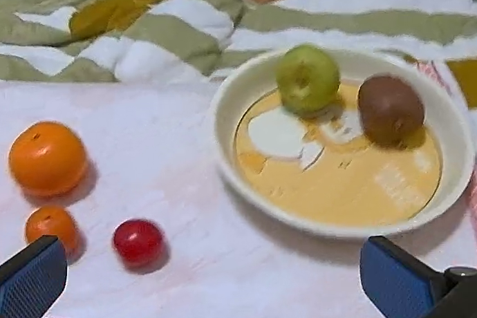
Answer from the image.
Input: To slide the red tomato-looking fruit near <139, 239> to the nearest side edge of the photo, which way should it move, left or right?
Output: left
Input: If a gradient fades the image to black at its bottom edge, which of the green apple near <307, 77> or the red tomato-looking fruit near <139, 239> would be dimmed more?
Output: the red tomato-looking fruit
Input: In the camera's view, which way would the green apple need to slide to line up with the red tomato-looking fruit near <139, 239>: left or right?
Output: left
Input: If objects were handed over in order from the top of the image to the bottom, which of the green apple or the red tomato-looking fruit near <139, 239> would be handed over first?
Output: the green apple
